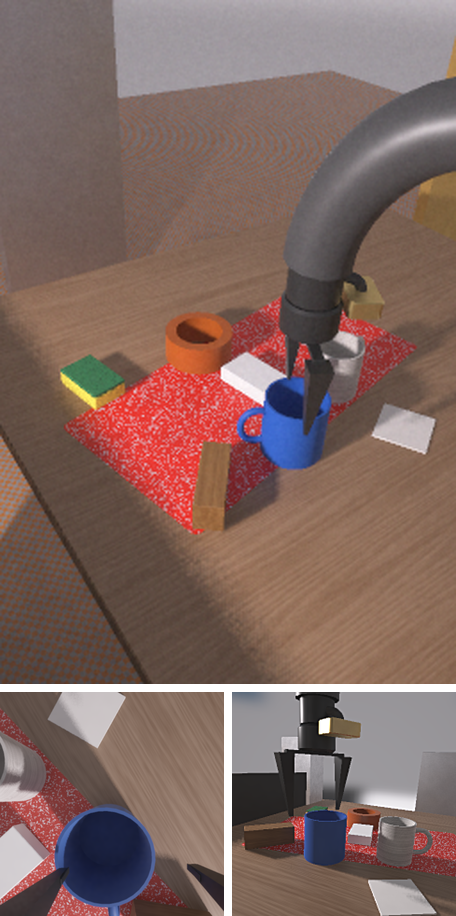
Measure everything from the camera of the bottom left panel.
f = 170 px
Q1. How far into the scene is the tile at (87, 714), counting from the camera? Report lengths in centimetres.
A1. 23.3 cm

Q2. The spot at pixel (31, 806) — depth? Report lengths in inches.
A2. 9.5 in

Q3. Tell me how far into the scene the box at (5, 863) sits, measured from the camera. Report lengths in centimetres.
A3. 22.0 cm

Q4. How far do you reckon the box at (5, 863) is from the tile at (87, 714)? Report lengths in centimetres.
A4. 22.3 cm

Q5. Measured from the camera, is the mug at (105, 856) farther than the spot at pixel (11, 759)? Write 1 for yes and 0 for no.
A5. 1

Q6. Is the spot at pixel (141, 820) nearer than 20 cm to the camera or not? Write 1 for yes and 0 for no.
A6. 0

